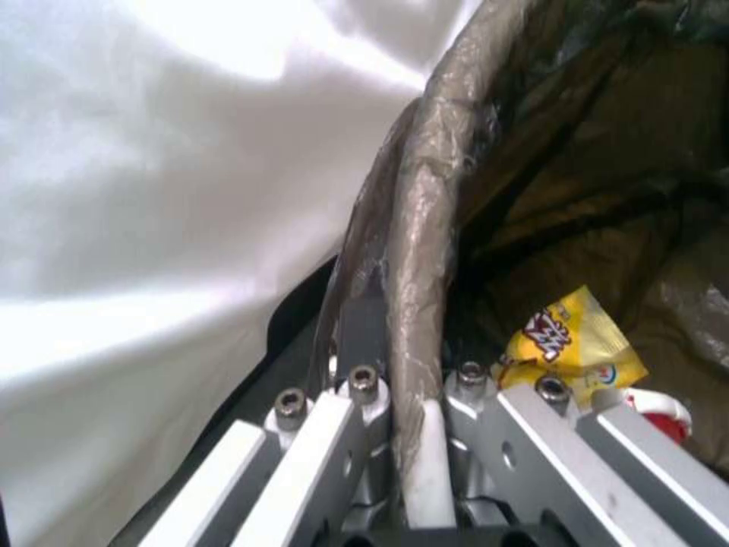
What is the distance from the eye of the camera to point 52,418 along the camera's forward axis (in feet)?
0.473

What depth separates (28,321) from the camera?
136 mm

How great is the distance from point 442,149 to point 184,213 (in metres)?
0.125

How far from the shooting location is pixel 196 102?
6.35 inches

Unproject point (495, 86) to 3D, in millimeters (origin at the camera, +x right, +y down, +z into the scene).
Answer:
(44, -47, 123)

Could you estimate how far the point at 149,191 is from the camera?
0.526 ft

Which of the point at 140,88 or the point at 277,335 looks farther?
the point at 277,335

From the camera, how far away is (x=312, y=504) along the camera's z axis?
71mm

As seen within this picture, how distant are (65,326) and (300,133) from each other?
125mm

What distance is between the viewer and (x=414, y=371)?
0.097 m

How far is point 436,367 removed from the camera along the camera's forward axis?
0.099 m

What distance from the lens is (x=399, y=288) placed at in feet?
0.341

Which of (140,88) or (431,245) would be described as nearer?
(431,245)

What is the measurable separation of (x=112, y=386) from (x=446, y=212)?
6.07 inches

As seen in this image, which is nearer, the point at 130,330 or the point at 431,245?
the point at 431,245

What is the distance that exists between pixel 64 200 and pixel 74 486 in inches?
3.73

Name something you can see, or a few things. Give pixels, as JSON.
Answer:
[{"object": "yellow wrapper", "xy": [570, 342]}]

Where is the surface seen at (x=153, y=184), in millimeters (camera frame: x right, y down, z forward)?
(-92, -30, 161)
